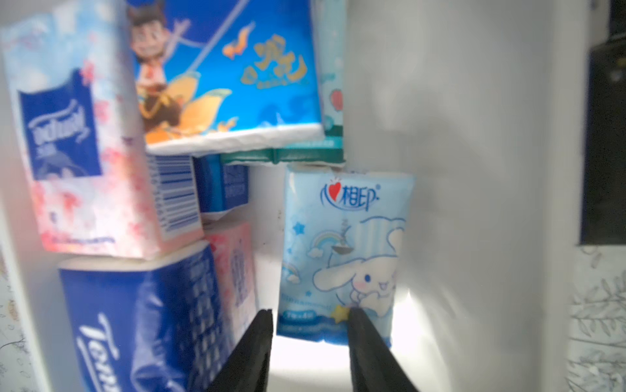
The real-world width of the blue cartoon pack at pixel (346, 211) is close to 4.5 cm.
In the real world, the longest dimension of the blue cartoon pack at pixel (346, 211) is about 6.5 cm.
